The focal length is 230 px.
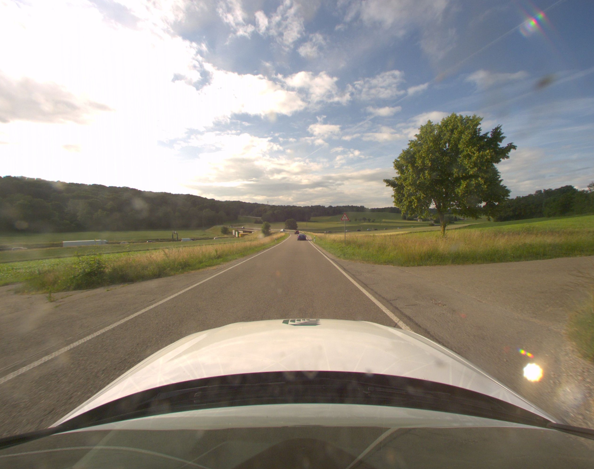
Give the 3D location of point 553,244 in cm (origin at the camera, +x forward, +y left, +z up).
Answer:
(1018, -1146, -45)

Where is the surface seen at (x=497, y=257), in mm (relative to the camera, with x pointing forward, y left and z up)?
(9387, -8261, -949)

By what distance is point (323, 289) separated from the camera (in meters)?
6.17

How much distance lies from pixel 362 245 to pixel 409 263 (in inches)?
244

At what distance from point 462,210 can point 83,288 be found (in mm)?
25310

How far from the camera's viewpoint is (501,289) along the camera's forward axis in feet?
19.0

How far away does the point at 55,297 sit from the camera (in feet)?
25.2

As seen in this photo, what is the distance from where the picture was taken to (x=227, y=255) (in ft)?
56.0

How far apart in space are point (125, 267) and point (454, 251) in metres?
14.3

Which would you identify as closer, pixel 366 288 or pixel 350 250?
pixel 366 288

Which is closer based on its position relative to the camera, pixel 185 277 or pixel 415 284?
pixel 415 284

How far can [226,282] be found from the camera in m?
7.39

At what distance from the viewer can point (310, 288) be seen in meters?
6.40

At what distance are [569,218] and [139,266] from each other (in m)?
46.1

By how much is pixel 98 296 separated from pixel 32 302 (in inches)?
89.3

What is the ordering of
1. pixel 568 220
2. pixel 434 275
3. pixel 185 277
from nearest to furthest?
pixel 434 275 → pixel 185 277 → pixel 568 220

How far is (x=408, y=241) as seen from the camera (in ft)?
35.3

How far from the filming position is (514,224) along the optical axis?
33.3 m

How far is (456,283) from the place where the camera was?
6681 millimetres

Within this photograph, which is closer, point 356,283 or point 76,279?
point 356,283

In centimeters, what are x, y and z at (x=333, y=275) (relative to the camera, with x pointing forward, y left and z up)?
(836, -133, -148)

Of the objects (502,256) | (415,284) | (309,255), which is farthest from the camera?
(309,255)

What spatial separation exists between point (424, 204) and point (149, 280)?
18767mm
